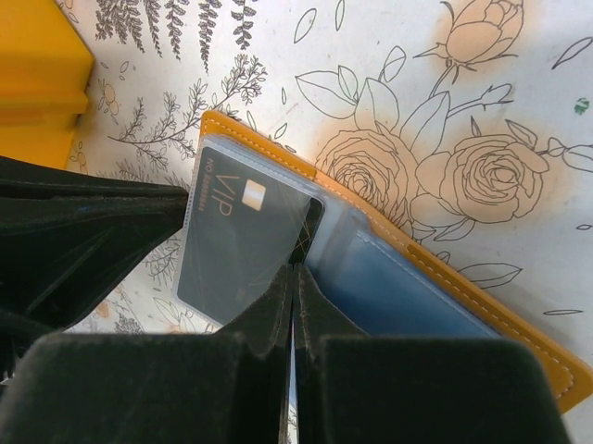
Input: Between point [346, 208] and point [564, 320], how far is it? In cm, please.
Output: roughly 7.3 centimetres
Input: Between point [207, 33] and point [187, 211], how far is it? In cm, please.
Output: roughly 7.6 centimetres
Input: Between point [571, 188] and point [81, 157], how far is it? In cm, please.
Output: roughly 25.8 centimetres
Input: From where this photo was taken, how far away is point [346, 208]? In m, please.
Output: roughly 0.129 metres
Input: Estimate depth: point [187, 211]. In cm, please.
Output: roughly 16.8 centimetres
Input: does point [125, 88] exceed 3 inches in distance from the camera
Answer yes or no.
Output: yes
